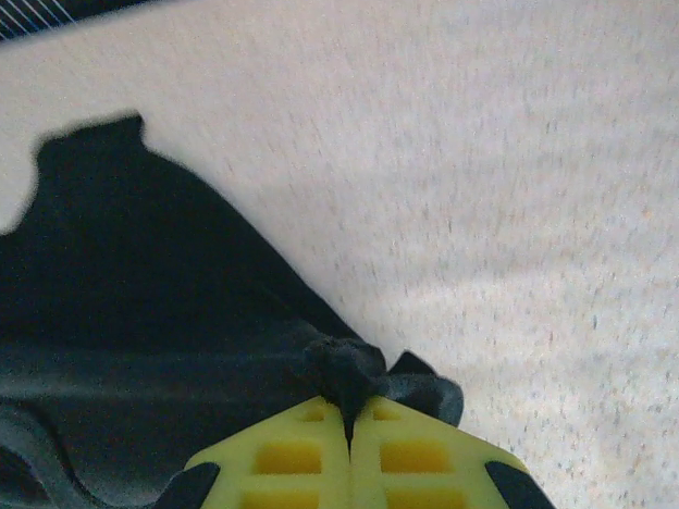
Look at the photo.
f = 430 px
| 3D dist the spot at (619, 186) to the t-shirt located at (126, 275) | 42.9 centimeters. |
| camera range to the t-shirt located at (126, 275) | 39.2 centimeters. |
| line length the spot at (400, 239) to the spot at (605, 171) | 17.4 centimeters. |
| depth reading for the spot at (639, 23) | 37.6 centimeters. |
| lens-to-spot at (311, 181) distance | 40.0 centimeters. |
